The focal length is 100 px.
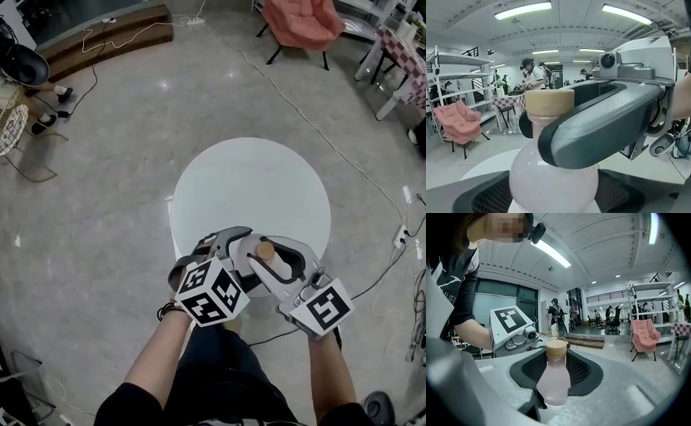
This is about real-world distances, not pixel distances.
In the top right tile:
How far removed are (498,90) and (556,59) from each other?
4.492 metres

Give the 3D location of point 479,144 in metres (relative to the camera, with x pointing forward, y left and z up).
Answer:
(1.445, 1.509, -0.672)

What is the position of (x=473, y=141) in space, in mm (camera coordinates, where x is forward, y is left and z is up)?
(1534, 1760, -655)

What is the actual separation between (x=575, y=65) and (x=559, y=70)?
3.153ft

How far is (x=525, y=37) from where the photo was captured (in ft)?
11.272

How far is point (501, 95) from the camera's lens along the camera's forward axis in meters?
1.838

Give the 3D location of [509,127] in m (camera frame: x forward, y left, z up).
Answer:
(2.167, 1.191, -0.481)

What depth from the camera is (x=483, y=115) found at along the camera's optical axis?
2.563 meters

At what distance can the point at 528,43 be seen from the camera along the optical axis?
157.96 inches

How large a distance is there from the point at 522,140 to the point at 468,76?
7.718 ft

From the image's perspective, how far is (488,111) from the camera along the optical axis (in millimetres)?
3116

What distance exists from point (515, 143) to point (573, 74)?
505.7 cm

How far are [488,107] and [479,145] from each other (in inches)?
85.45

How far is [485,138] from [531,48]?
190.81 inches

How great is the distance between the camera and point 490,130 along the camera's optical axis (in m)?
2.000

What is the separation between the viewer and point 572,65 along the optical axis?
5544 millimetres

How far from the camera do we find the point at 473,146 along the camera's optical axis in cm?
136.6

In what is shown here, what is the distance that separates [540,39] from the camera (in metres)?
3.770
